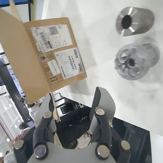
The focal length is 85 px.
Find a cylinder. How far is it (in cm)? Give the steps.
Position in the image: (134, 21)
Endpoints: (132, 6), (137, 34)
Span in the image = √((137 − 132)² + (34 − 6)²) = 28 px
True span ≈ 3.8 cm
Depth = focal length × true span ÷ span in the image = 85 × 3.8 ÷ 28 = 11.5 cm
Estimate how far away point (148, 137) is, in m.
0.612
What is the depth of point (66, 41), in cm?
30.1
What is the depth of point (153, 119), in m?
0.187
